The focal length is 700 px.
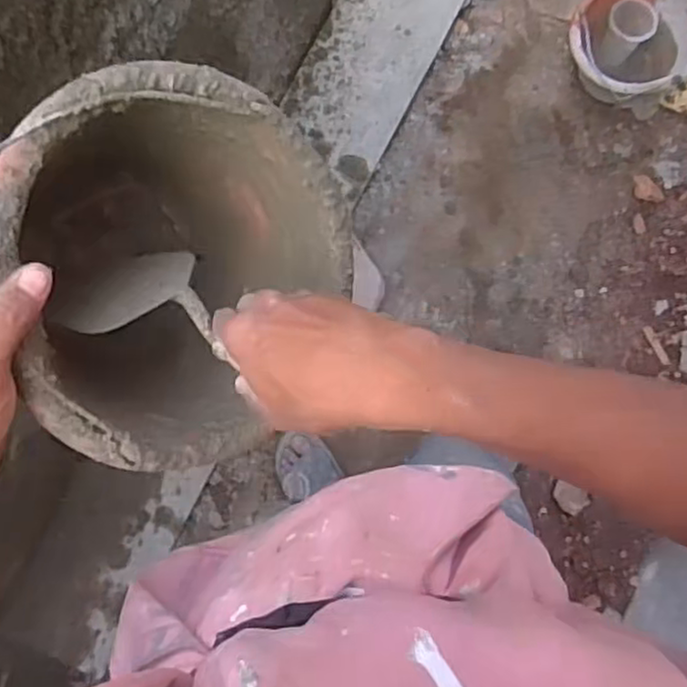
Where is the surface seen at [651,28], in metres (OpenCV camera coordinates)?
(0.654, -0.668, 1.464)

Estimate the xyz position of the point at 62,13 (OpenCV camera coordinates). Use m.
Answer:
(-0.266, -0.313, 0.656)

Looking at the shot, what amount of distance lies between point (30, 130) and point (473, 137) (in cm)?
130.8

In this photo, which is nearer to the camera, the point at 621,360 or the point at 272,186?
the point at 272,186

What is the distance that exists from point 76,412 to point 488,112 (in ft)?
4.423

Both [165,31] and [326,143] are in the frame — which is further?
[326,143]

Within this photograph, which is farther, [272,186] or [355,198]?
[355,198]

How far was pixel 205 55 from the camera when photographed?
1.038 m

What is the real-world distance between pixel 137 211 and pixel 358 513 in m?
0.306

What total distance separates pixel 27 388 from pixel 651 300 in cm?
138.3

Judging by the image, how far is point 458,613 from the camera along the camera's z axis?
362 millimetres

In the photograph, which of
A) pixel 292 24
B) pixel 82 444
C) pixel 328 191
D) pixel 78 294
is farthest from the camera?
pixel 292 24

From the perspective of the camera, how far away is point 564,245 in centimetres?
149.9

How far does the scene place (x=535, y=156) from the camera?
1527 mm

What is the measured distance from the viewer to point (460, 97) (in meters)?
1.550

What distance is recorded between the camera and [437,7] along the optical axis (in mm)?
1548

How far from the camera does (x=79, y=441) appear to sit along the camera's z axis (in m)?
0.413

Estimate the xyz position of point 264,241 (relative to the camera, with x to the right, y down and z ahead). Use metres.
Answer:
(-0.063, -0.081, 0.550)

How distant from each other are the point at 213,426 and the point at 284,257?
15.0 centimetres

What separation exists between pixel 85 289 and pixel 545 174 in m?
1.205

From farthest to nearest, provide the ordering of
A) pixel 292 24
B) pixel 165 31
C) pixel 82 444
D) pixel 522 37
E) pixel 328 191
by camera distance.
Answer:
pixel 522 37 → pixel 292 24 → pixel 165 31 → pixel 328 191 → pixel 82 444

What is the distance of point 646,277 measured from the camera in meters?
1.498

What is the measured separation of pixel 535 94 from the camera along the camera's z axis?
5.080 ft
